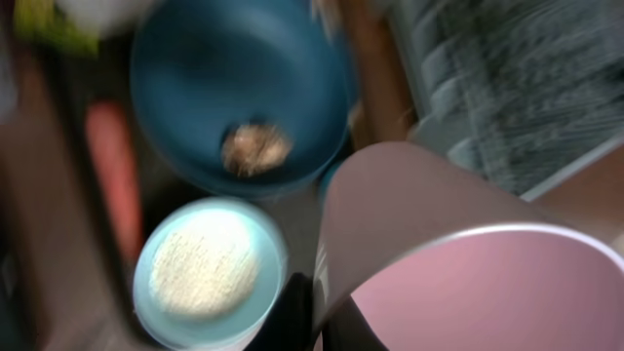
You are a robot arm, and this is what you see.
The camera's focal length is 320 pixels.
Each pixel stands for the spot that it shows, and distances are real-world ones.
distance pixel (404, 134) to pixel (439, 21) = 137 millimeters
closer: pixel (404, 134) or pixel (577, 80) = pixel (404, 134)
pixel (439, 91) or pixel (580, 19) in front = pixel (439, 91)
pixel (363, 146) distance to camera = 387 millimeters
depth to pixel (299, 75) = 352 millimeters
